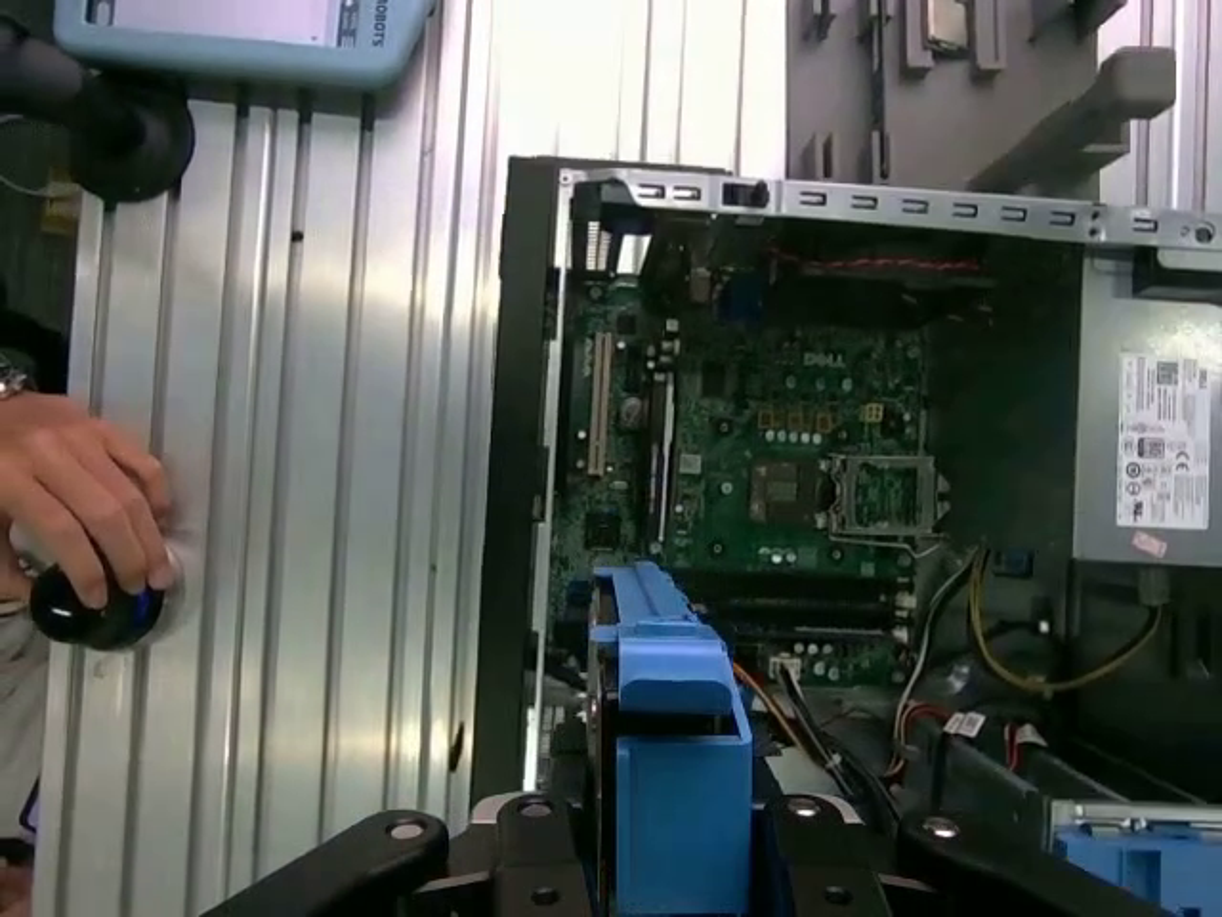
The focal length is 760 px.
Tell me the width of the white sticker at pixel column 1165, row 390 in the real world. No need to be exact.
4 centimetres

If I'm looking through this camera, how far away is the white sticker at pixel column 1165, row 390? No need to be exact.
34 centimetres

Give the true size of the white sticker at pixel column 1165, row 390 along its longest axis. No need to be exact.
8 centimetres

